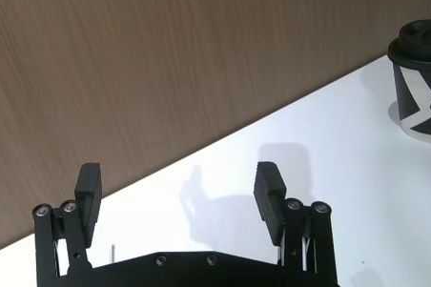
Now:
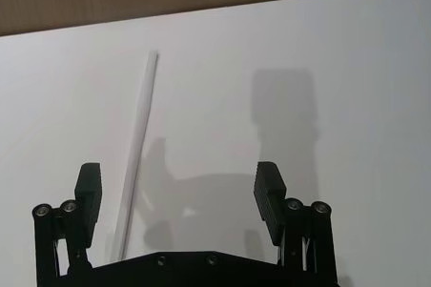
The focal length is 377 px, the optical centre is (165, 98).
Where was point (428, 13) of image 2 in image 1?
[347, 113]
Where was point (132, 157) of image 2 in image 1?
out of view
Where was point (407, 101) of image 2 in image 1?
[354, 219]
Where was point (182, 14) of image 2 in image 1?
[132, 186]
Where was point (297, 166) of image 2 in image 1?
out of view
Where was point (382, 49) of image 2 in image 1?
[318, 166]
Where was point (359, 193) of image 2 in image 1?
out of view
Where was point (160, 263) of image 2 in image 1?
on the gripper
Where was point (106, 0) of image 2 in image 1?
[56, 199]
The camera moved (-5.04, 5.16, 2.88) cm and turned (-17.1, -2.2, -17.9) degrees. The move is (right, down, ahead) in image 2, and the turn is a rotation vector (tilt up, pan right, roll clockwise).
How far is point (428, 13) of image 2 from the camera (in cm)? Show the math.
In image 1: (347, 113)
Lens distortion: too large to triangulate
Depth by eye ≈ 41.9 cm
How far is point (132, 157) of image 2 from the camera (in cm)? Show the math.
In image 1: out of view, so can't triangulate
Depth by eye ≈ 26.4 cm
